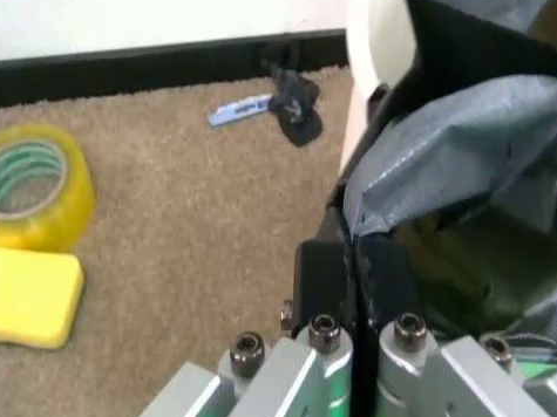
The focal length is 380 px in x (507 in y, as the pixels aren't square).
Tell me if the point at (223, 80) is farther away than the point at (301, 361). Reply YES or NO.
YES
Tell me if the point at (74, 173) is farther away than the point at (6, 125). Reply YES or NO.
NO
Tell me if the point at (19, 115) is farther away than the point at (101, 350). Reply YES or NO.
YES
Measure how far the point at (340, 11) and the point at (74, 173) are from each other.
0.396 m
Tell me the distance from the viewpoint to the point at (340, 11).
0.573 m
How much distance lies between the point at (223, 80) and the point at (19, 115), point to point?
0.266 m
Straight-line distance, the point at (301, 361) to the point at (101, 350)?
0.375 m
